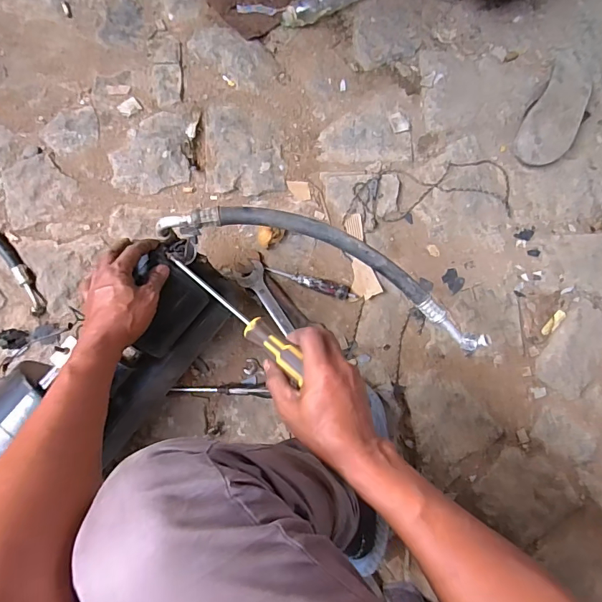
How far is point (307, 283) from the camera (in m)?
0.789
